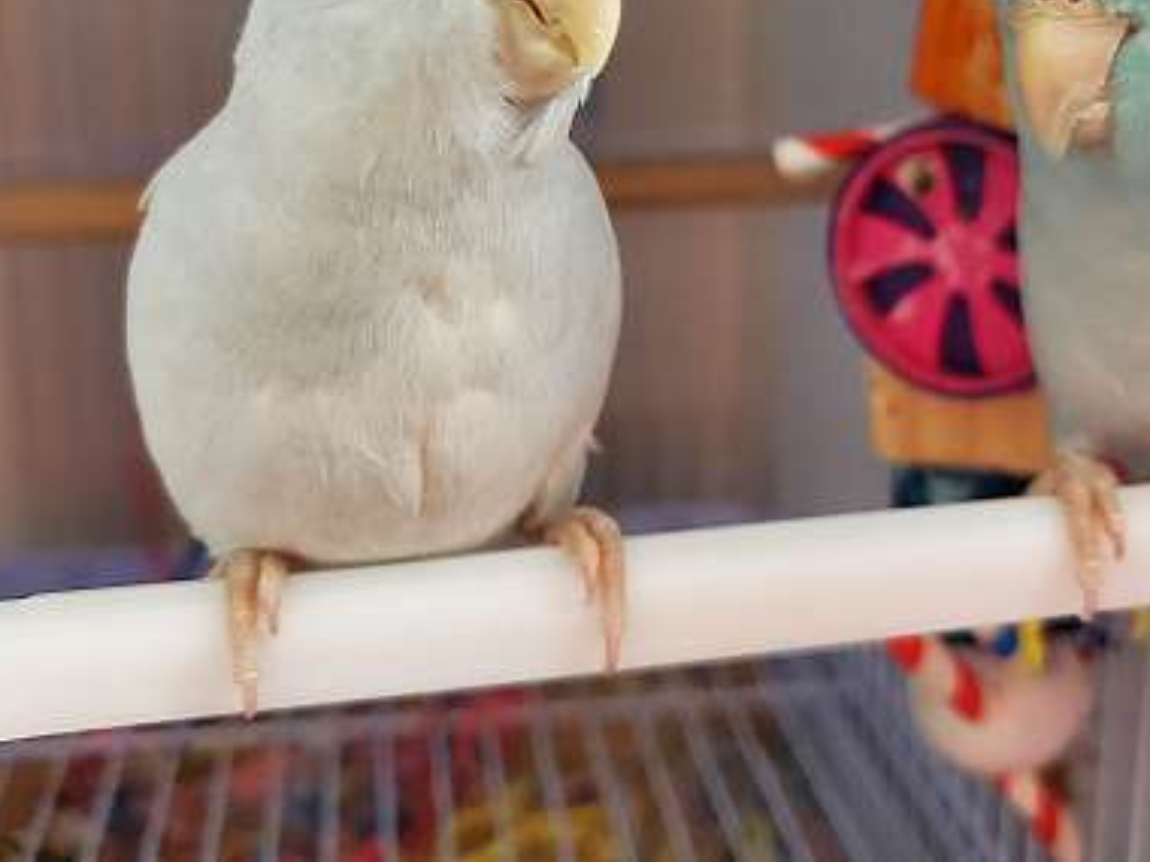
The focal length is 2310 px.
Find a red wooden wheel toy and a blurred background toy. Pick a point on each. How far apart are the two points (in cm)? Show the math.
Red wooden wheel toy: pixel (936, 258), depth ≈ 33.4 cm
Blurred background toy: pixel (966, 170), depth ≈ 33.4 cm
Gap across the image ≈ 1.3 cm
Depth gap = 33.4 − 33.4 = 0.0 cm
Distance = √(gap across the image² + depth gap²) = √(1.3² + 0.0²) = 1.3 cm
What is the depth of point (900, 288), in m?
0.334
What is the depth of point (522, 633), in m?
0.264
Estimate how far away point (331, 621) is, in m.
0.261
